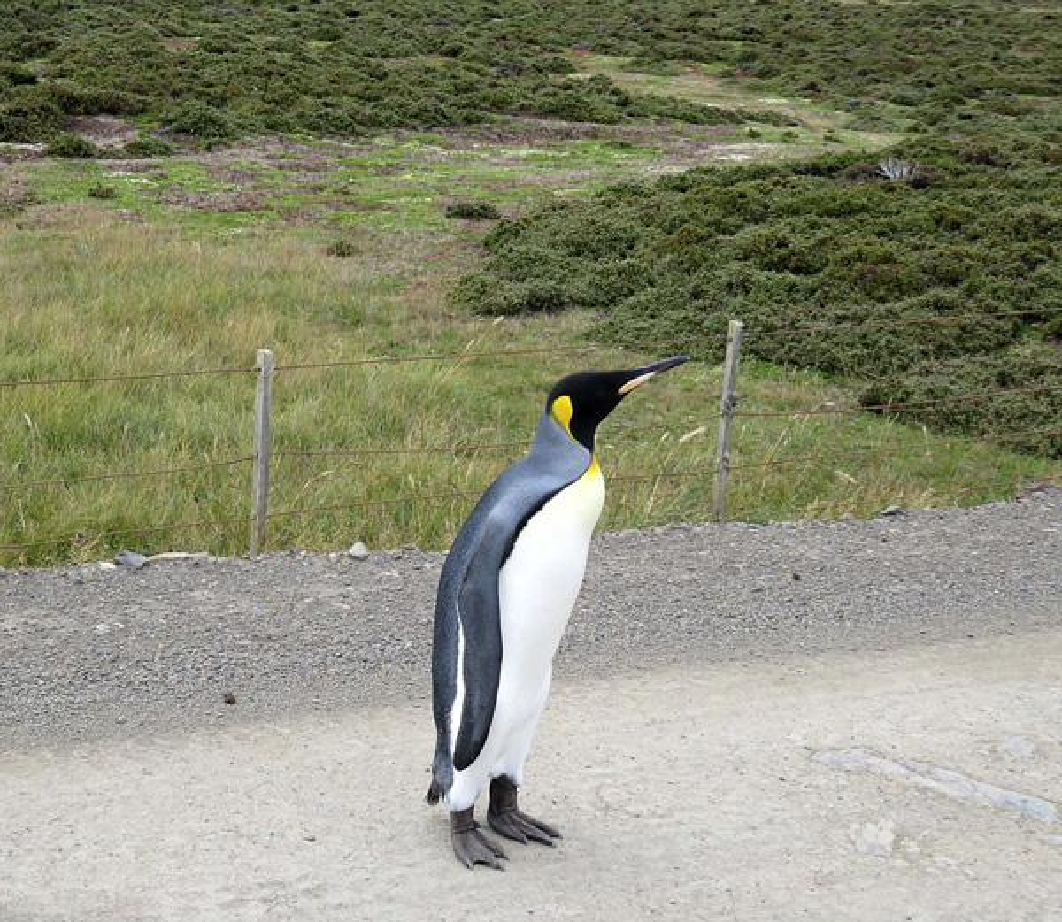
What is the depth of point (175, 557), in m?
7.184
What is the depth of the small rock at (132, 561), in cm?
704.3
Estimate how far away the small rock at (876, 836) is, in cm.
472.9
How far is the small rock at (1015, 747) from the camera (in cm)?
548.8
